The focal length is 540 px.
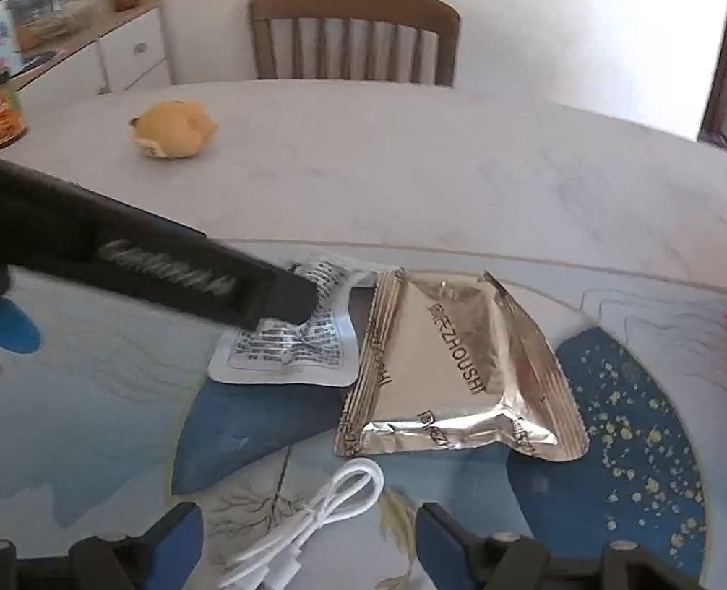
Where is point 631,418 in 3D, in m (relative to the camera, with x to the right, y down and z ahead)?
(0.134, 0.055, 0.237)

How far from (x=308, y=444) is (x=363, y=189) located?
21.3 cm

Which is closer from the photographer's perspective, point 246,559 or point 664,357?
point 246,559

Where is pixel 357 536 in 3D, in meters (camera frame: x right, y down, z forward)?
(-0.001, 0.092, 0.191)

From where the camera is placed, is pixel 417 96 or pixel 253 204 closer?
pixel 253 204

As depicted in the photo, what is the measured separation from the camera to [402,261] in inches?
12.64

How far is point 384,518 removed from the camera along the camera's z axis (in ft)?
0.646

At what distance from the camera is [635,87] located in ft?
3.600

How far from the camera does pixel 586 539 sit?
18.9 cm

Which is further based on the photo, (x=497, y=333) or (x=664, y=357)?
(x=664, y=357)

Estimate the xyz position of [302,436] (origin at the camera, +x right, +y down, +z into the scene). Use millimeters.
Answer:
(-26, 61, 226)

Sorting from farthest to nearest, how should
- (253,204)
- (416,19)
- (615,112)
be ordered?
(615,112)
(416,19)
(253,204)

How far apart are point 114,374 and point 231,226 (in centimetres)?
13.5

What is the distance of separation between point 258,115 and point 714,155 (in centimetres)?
49.3

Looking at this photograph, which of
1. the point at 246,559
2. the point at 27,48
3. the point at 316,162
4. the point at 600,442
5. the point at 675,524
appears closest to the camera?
the point at 246,559

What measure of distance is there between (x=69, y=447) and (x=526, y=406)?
8.19 inches

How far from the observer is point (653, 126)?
1151 mm

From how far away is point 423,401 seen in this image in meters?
0.219

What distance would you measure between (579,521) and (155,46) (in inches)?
47.93

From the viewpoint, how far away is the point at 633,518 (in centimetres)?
19.6

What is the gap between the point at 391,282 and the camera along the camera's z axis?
0.268m

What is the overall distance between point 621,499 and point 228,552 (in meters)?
0.168

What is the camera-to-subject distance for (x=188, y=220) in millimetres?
354
